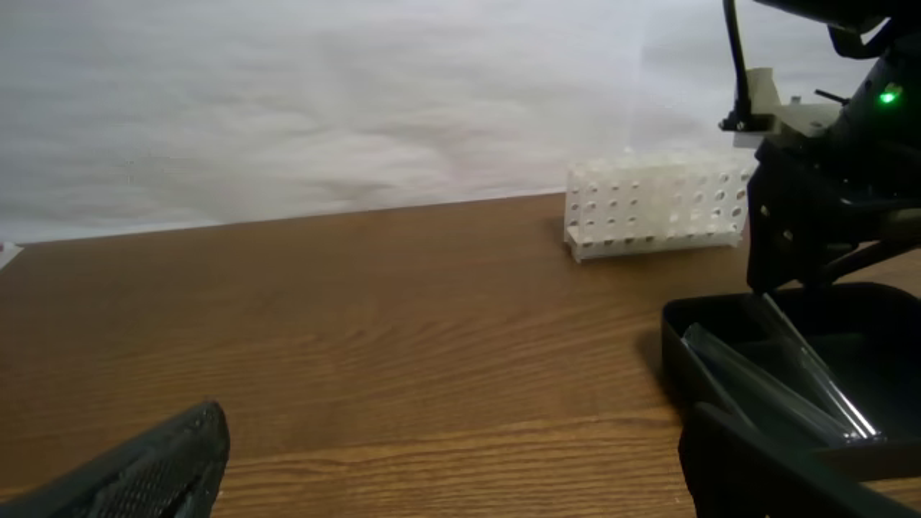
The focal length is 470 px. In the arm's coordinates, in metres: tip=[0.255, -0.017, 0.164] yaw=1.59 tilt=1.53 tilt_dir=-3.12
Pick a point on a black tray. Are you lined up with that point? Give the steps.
Black tray: at (855, 318)
Spot straight below the gripper: below the image
Offset right in the image ≈ 0.289 m
Offset up in the image ≈ 0.241 m
Image right, in the arm's axes = (cos(yaw), sin(yaw)) = (cos(1.59), sin(1.59)) = (-0.019, 1.000)
Image up, in the arm's axes = (-sin(yaw), cos(yaw)) = (-1.000, -0.019)
Move = offset right × image right + offset up × image up = 0.289 × (-0.019, 1.000) + 0.241 × (-1.000, -0.019) = (-0.246, 0.284) m
Goal = tip + move = (0.255, -0.017) + (-0.246, 0.284) = (0.009, 0.267) m
Distance to move = √((-0.246)² + 0.284²) = 0.376 m
Lined up (within 0.02 m)? 0.376 ≥ 0.02, so no
